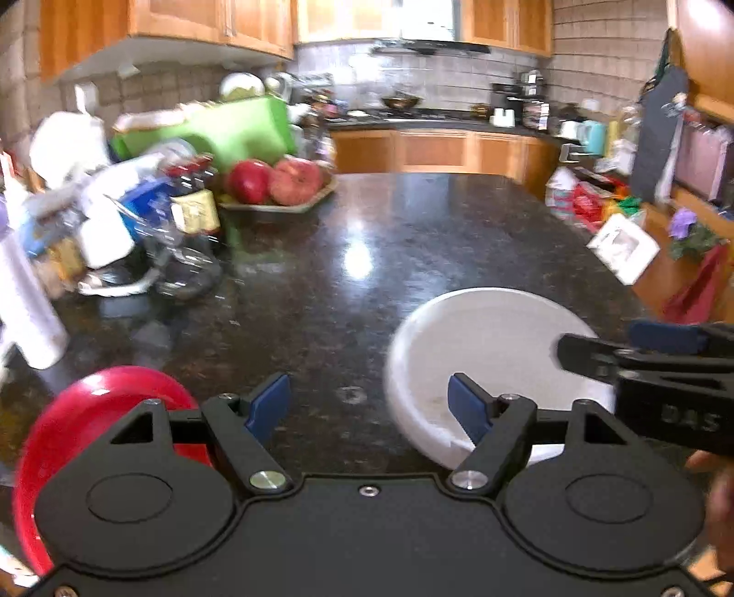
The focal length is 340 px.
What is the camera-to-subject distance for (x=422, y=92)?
2.669 metres

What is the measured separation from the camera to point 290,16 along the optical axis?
1.916 metres

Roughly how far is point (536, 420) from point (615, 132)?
7.414ft

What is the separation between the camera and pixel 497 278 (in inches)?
14.55

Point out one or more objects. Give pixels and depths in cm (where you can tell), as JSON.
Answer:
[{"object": "red bowl", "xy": [83, 413]}, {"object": "white plate", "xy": [496, 349], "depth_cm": 19.1}, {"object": "dark granite counter", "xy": [349, 275], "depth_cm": 37.5}]

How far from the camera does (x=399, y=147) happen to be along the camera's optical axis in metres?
2.428

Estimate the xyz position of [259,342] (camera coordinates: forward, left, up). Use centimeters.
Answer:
(29.5, 9.9, -3.8)

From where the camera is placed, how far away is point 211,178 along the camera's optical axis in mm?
381

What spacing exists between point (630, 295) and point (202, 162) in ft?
1.824

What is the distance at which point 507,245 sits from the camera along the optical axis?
42.8cm

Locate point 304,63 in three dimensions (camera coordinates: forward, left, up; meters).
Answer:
(2.452, 0.575, 2.080)

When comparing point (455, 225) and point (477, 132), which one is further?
point (477, 132)

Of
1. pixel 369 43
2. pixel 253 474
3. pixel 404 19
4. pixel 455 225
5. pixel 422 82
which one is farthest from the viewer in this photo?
pixel 422 82

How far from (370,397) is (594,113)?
269.8cm

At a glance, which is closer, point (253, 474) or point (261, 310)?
point (253, 474)

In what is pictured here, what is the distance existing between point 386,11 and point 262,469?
9.748 ft

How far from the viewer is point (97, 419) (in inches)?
7.75

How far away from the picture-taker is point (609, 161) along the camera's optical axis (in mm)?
1523
